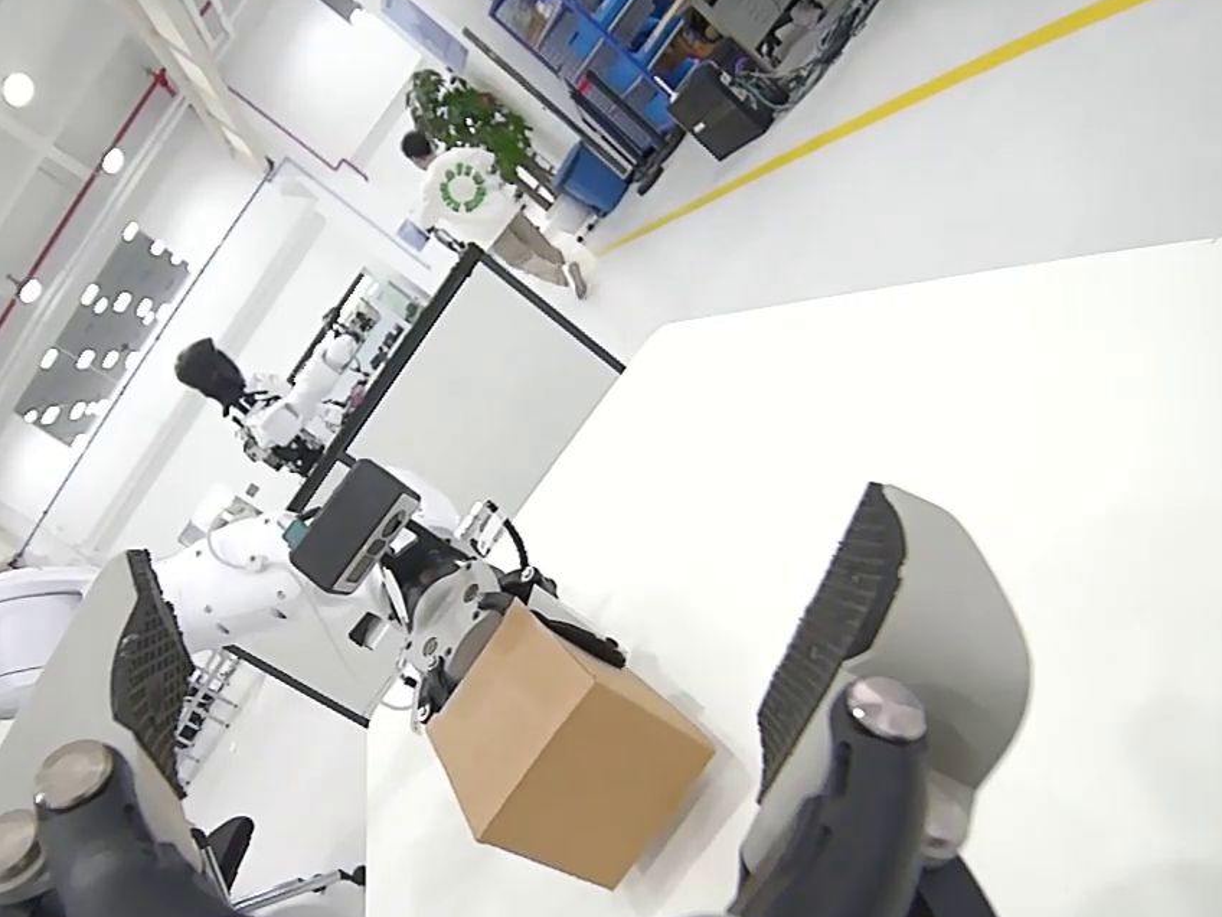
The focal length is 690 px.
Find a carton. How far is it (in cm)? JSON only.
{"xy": [567, 770], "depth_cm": 27.7}
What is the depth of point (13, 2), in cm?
361.4
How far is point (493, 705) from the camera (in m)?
0.324
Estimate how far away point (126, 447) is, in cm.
513.9
